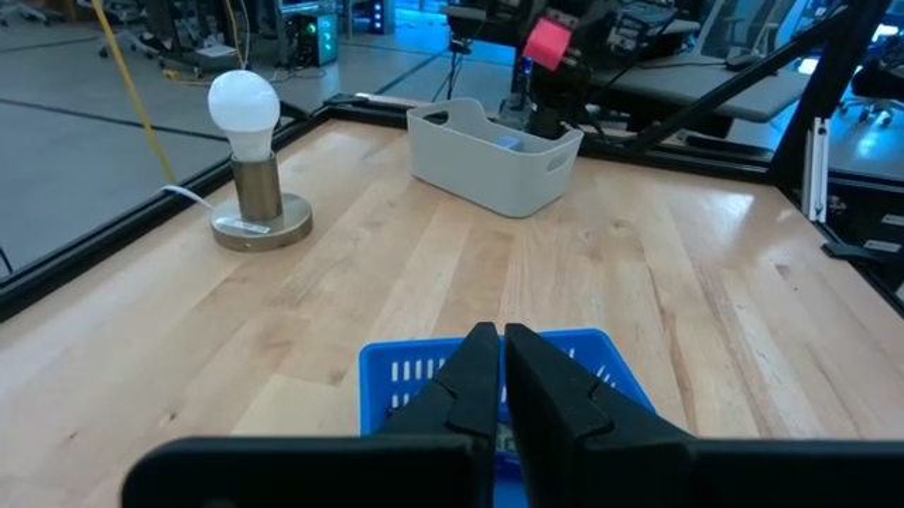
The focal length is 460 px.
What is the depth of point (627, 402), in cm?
6.8
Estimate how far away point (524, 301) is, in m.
0.408
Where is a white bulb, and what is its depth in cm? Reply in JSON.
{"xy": [243, 99], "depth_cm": 38.9}
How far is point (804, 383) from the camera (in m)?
0.349
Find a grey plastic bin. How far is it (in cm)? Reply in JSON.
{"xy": [513, 181], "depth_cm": 51.0}
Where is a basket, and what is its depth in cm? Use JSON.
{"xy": [400, 364], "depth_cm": 26.5}
